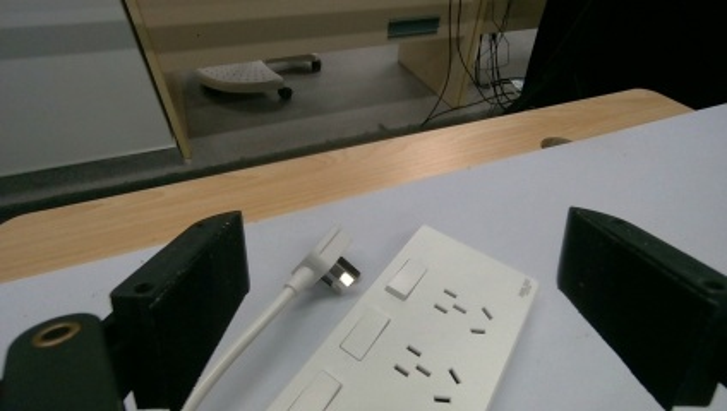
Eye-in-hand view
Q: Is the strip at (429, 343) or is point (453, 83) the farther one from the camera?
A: Point (453, 83).
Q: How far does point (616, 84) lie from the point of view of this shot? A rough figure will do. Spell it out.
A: One thousand one hundred twelve millimetres.
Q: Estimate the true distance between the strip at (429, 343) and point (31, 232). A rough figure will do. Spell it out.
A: Three hundred thirty-five millimetres.
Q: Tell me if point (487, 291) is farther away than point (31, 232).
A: Nope.
